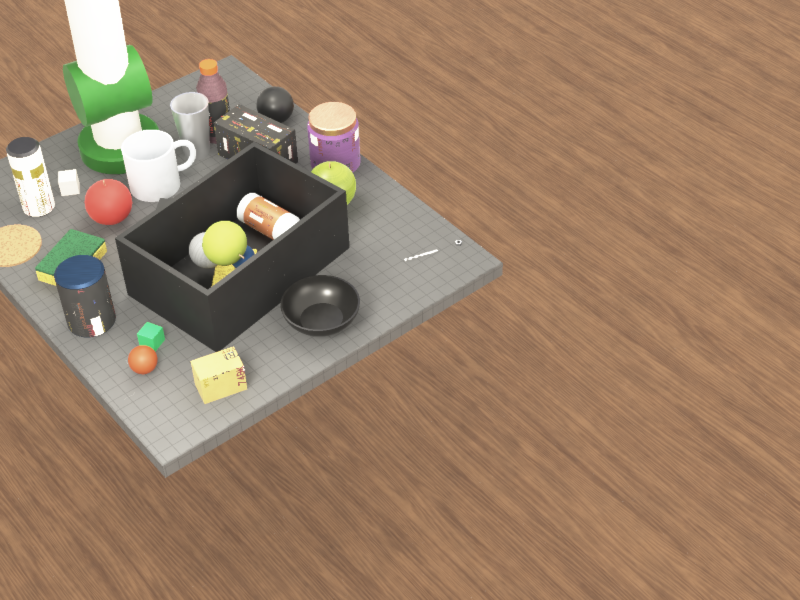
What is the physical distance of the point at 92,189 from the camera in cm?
219.6

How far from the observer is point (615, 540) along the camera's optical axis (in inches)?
109.79

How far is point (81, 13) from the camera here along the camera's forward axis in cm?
212.0

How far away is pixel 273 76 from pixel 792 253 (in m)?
1.588

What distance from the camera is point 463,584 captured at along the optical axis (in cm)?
272.0

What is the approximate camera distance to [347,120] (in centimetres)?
224.9

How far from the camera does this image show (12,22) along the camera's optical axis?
423.5 centimetres

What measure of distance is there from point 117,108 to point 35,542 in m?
1.042

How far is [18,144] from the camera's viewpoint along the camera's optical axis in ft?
7.134

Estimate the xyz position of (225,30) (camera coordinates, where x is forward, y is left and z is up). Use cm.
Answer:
(417.7, 54.1, 83.6)

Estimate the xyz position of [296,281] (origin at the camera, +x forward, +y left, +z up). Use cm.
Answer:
(210.1, 16.2, 2.9)

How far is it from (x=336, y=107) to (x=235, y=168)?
0.729 feet

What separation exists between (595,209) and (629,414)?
707 mm

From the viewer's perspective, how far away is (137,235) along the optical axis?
6.735ft

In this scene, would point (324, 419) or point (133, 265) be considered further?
point (324, 419)

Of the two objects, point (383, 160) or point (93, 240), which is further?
point (383, 160)

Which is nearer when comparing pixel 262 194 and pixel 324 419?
pixel 262 194
